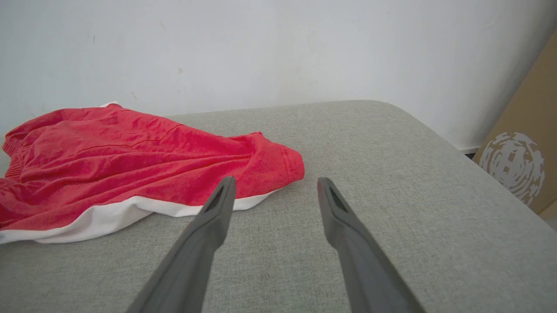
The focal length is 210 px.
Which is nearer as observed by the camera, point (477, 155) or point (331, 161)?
point (331, 161)

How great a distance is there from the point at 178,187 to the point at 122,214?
5.0 centimetres

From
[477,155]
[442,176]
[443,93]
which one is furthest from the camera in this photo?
[477,155]

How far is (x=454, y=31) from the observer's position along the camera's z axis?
0.467 metres

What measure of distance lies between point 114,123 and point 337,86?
465mm

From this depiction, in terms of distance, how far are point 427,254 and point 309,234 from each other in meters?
0.092

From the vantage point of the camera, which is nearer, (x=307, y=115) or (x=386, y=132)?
(x=386, y=132)

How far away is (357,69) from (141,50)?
480 millimetres

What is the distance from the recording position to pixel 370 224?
0.184m

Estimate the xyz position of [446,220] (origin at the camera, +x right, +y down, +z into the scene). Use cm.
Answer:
(14.8, 4.3, 18.6)

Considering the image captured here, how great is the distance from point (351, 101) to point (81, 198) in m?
0.423

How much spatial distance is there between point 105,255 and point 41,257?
0.054 meters

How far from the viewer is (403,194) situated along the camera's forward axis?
0.697ft

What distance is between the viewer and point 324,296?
0.458ft

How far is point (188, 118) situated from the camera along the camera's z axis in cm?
36.9

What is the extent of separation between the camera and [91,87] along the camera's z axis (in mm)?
473

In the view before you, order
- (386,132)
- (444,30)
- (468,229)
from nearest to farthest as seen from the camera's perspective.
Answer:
(468,229)
(386,132)
(444,30)

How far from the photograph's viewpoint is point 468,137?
66.2 cm

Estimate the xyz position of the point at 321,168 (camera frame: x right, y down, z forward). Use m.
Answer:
(0.049, -0.005, 0.246)

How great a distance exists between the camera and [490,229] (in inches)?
6.94

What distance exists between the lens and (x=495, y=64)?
0.523 m

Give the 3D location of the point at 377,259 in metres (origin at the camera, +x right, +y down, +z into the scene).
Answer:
(0.032, 0.028, 0.068)

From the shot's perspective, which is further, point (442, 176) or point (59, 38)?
point (59, 38)
